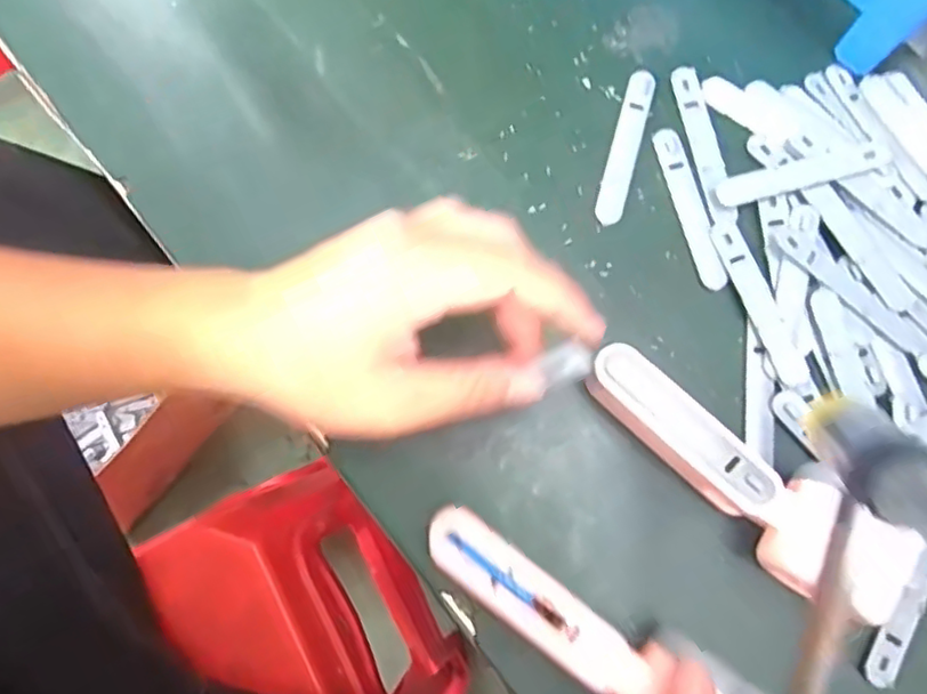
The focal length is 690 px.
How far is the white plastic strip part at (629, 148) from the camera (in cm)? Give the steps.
Opposite edges: (645, 70), (604, 226)
True size ≈ 9.0 cm
Size in pixels = √((645 - 604)² + (226 - 70)²) = 161 px
Depth = focal length × true size / size in pixels = 690 × 9.0 / 161 = 38.6 cm
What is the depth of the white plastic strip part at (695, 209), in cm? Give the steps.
Opposite edges: (661, 128), (719, 290)
True size ≈ 9.4 cm
Size in pixels = √((719 - 661)² + (290 - 128)²) = 172 px
Depth = focal length × true size / size in pixels = 690 × 9.4 / 172 = 37.7 cm
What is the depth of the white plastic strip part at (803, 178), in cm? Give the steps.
Opposite edges: (715, 197), (889, 152)
True size ≈ 9.8 cm
Size in pixels = √((889 - 715)² + (197 - 152)²) = 180 px
Depth = focal length × true size / size in pixels = 690 × 9.8 / 180 = 37.6 cm
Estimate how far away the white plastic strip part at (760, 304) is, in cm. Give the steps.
Opposite edges: (719, 221), (800, 387)
True size ≈ 9.8 cm
Size in pixels = √((800 - 719)² + (387 - 221)²) = 185 px
Depth = focal length × true size / size in pixels = 690 × 9.8 / 185 = 36.6 cm
